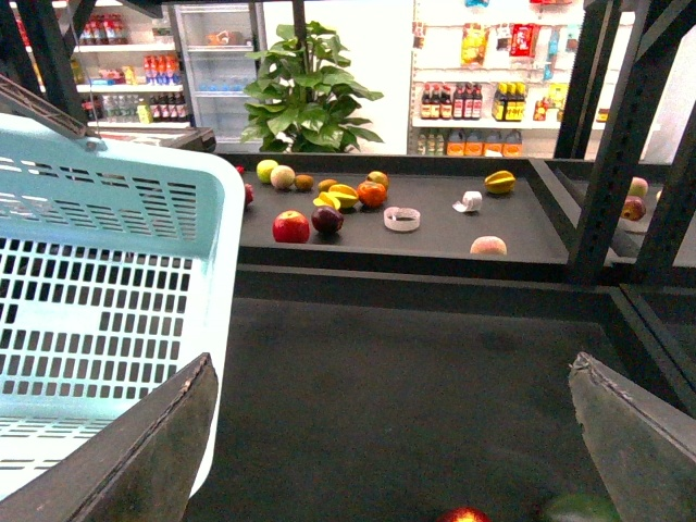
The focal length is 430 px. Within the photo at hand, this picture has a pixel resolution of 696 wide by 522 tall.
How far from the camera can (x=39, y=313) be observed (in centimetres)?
45.9

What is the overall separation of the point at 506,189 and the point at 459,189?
0.146m

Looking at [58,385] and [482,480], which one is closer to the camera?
[58,385]

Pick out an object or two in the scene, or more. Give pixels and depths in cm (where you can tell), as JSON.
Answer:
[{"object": "raised back shelf", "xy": [435, 233]}, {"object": "basket", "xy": [110, 273], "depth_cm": 48.4}]

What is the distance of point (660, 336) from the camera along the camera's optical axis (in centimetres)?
68.5

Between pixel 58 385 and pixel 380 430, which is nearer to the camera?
pixel 58 385

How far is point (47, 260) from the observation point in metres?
0.465

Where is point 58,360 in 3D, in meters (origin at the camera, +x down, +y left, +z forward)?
(0.102, 0.314, 0.463)

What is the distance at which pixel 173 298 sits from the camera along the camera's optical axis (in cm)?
49.0

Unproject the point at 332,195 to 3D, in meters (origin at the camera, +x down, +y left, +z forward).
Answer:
(-0.211, 0.048, 1.285)

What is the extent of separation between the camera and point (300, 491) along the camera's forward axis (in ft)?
1.770

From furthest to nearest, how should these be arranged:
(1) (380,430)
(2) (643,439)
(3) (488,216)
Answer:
(3) (488,216) > (1) (380,430) > (2) (643,439)

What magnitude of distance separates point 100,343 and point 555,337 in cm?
70.9

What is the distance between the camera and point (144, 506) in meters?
0.072

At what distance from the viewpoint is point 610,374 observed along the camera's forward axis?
0.286 feet

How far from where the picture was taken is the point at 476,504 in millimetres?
522

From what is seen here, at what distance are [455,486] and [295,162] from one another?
1288 millimetres

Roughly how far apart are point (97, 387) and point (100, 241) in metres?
0.157
